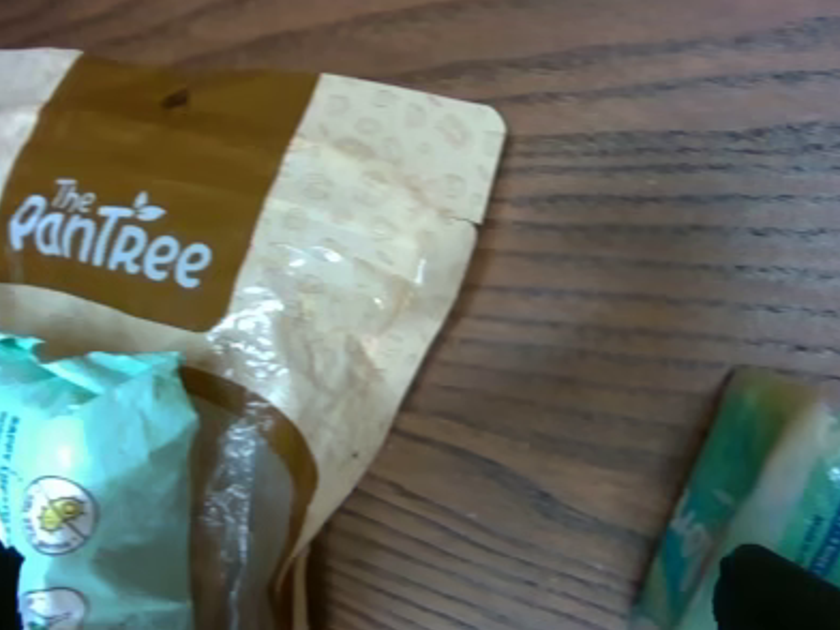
If the arms must not cross, with one working from the image's left and the other from its right, which object goes to the left arm, the tan pouch or the teal packet located at [52, 440]? Return JSON.

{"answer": "the teal packet"}

For the longest reach from an image edge to the teal packet located at [52, 440], should the arm enter from the left or right edge? Return JSON.

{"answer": "right"}

Printing this photo line by line beginning at the top, would the teal packet located at [52, 440] start printing later than the tan pouch? Return JSON.

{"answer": "yes"}

